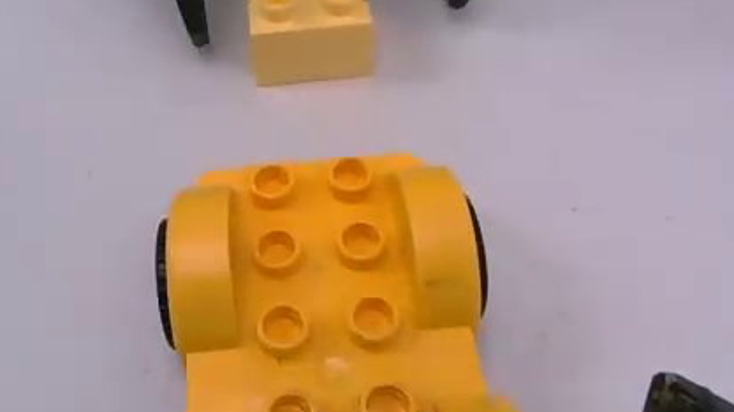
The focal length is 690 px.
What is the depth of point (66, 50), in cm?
20.7
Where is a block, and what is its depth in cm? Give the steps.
Pixel: (315, 51)
Opposite edges: (249, 21), (369, 9)
Size in pixels = √((369 − 249)² + (21 − 9)²) = 121 px
Real size ≈ 3.2 cm
Distance from the camera = focal length × real size / size in pixels = 690 × 3.2 / 121 = 18.2 cm
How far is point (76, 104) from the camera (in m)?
0.192
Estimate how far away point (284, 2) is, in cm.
18.2
